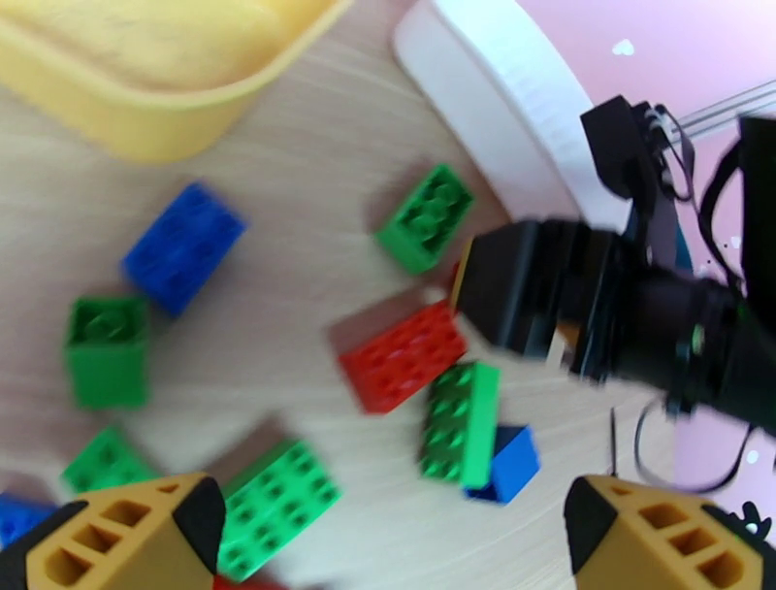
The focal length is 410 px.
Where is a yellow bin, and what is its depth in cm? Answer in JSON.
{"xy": [151, 79], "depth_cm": 15.3}
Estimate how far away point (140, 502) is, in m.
0.068
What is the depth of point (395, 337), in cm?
19.0
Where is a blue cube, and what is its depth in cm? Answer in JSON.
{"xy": [187, 243], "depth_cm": 14.1}
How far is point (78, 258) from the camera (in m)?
0.128
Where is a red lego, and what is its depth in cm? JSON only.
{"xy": [394, 365], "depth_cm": 18.7}
